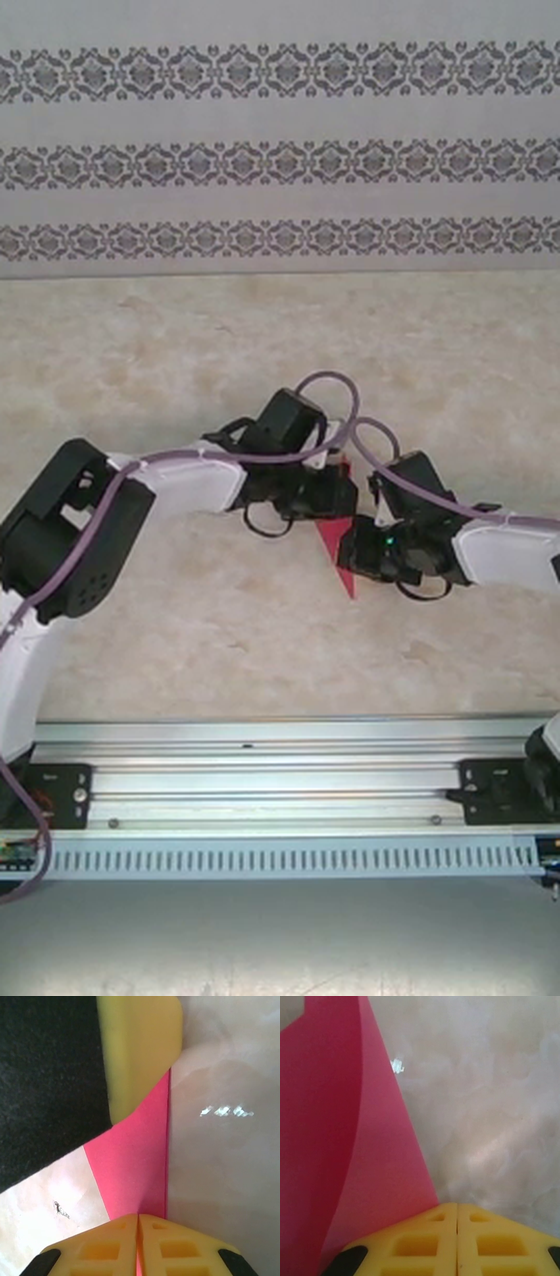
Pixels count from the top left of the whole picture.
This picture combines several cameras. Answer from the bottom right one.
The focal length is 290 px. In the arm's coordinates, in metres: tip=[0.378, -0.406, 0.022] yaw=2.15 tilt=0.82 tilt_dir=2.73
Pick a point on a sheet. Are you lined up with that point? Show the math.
Sheet: pixel (315, 1125)
Going straight down, the gripper lands at: (452, 1214)
Gap right in the image ≈ -0.042 m
Gap up in the image ≈ 0.032 m
Image right, in the arm's axes = (cos(yaw), sin(yaw)) = (cos(2.15), sin(2.15)) = (-0.547, 0.837)
Image up, in the arm's axes = (-sin(yaw), cos(yaw)) = (-0.837, -0.547)
Move = gap right × image right + gap up × image up = -0.042 × (-0.547, 0.837) + 0.032 × (-0.837, -0.547) = (-0.004, -0.053) m
New position = tip + move = (0.378, -0.406) + (-0.004, -0.053) = (0.374, -0.459) m
Length of the move = √((-0.004)² + (-0.053)²) = 0.053 m
Lined up (within 0.02 m)? 0.053 ≥ 0.02, so no
